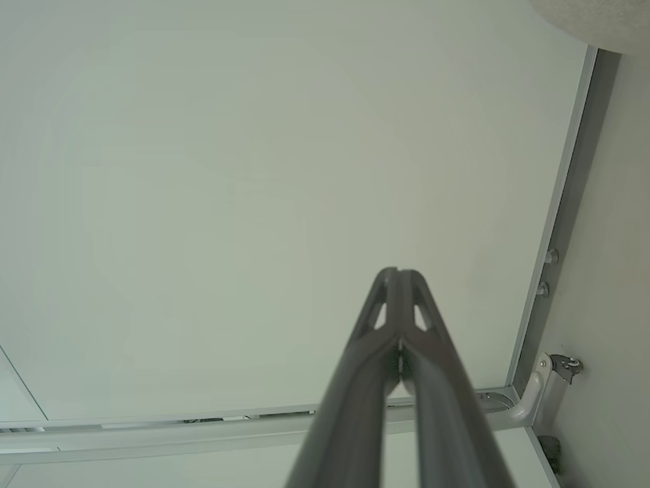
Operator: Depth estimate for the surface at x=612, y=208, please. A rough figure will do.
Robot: ~0.64 m
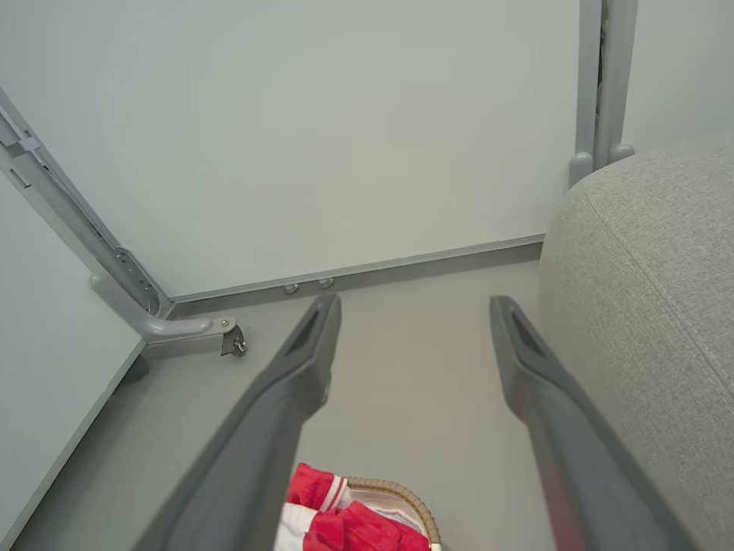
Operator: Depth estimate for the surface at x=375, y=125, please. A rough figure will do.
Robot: ~0.64 m
